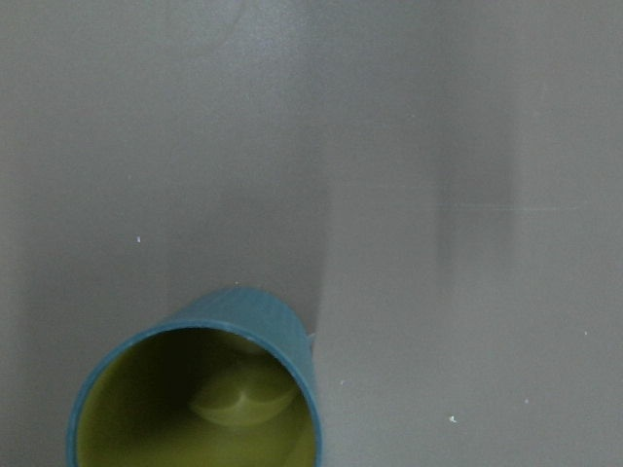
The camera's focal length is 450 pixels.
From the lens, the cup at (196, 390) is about 9.5 inches away.
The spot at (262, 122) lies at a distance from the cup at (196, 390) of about 5.8 inches.
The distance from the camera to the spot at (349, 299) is 9.6 inches.
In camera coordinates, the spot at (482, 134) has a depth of 9.5 inches.
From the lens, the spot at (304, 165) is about 9.5 inches away.
